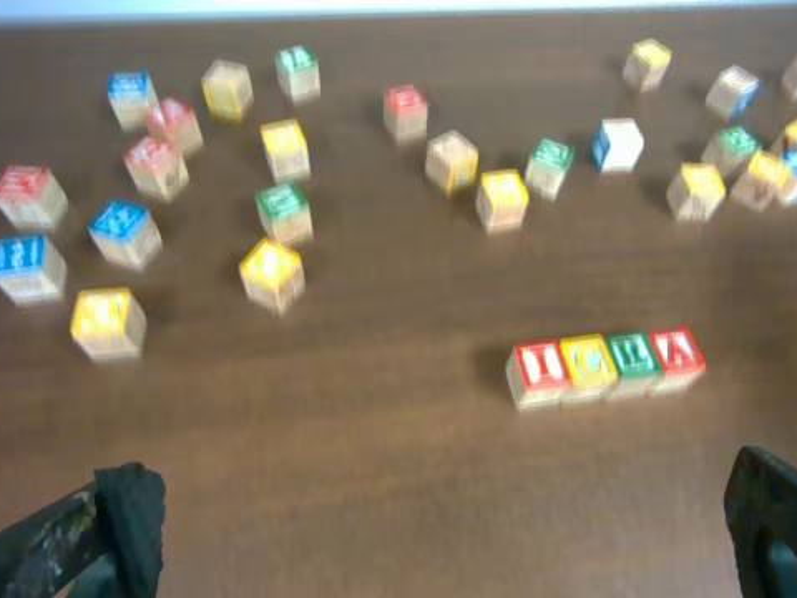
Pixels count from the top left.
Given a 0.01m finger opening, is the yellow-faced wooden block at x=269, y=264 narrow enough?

No

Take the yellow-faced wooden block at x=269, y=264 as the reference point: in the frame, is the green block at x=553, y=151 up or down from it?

up

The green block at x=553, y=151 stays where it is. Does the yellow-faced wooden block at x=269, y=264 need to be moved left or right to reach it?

right

